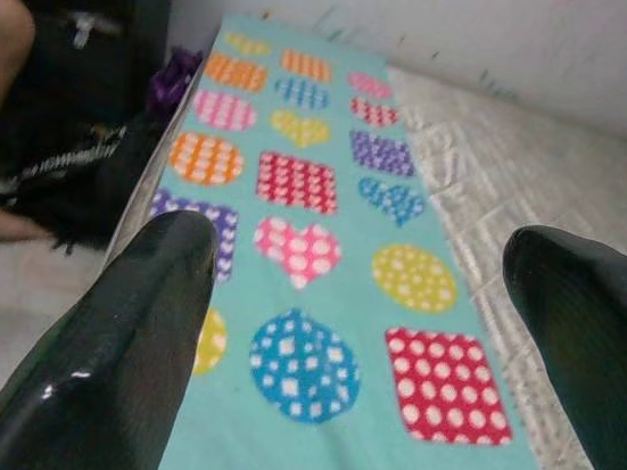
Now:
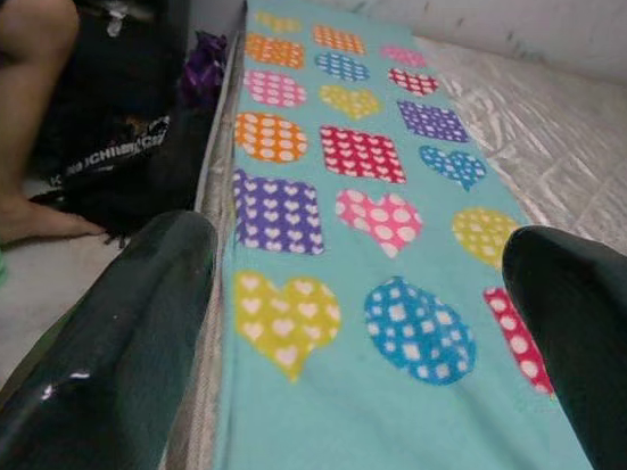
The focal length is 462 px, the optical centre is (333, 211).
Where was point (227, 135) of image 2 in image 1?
[163, 154]
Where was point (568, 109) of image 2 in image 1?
[530, 151]
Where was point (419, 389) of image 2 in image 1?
[285, 427]
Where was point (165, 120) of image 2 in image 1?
[121, 131]
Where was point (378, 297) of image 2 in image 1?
[271, 329]
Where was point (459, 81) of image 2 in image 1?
[422, 114]
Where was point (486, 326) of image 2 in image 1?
[378, 366]
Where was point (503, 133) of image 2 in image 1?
[454, 170]
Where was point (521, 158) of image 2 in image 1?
[466, 197]
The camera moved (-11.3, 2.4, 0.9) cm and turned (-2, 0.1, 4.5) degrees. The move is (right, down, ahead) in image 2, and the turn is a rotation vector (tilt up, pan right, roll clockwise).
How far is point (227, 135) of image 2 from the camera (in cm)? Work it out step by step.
Match in image 1: (163, 154)
Lens distortion: small
With the camera's turn undone = (163, 154) rotated by (2, -0.1, -4.5) degrees = (157, 151)
Disparity in x = 157 − 227 = -70 px
Pixels from centre = 157 − 333 = -176 px
Depth = (focal length × move right − pixels from centre × move ahead) ÷ disparity = (462 × (-11.3) − (-176) × 0.9) ÷ (-70) = (-5220.6 − (-158.4)) ÷ (-70) = -5062.2 ÷ (-70) = 72.3 cm
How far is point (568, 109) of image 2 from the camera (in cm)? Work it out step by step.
Match in image 1: (530, 151)
Lens distortion: small
With the camera's turn undone = (530, 151) rotated by (2, -0.1, -4.5) degrees = (524, 119)
Disparity in x = 524 − 568 = -44 px
Pixels from centre = 524 − 333 = 191 px
Depth = (focal length × move right − pixels from centre × move ahead) ÷ disparity = (462 × (-11.3) − 191 × 0.9) ÷ (-44) = (-5220.6 − 171.9) ÷ (-44) = -5392.5 ÷ (-44) = 122.6 cm
